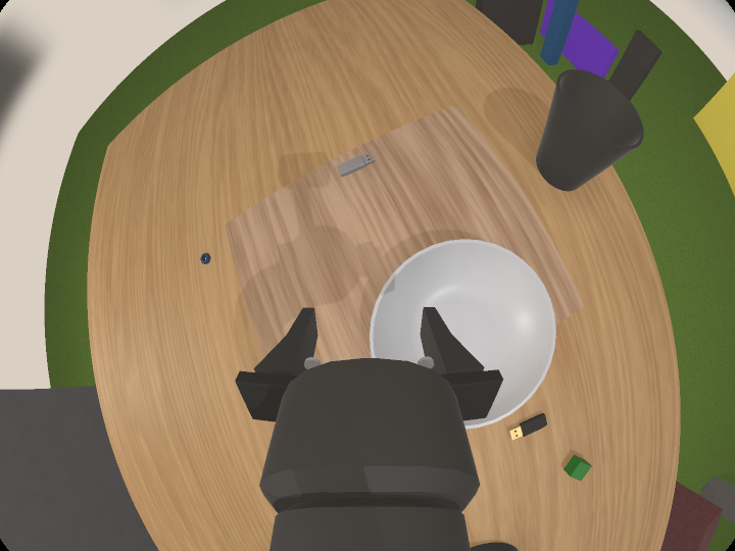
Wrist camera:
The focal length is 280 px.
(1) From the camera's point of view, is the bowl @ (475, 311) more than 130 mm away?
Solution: Yes
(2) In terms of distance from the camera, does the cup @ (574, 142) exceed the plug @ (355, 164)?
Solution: No
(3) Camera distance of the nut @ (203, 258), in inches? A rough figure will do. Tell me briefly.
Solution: The camera is separated from the nut @ (203, 258) by 13 in.
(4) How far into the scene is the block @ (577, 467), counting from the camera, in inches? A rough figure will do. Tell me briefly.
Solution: The block @ (577, 467) lies at roughly 7 in from the camera.
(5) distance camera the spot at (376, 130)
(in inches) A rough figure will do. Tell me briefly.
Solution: The camera sees the spot at (376, 130) at a depth of 12 in.
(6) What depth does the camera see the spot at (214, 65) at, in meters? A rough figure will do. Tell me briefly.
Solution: The distance from the camera to the spot at (214, 65) is 0.43 m.
